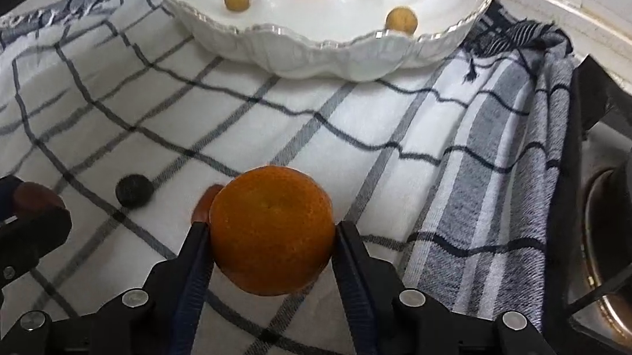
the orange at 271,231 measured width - 42 mm
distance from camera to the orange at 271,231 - 103 mm
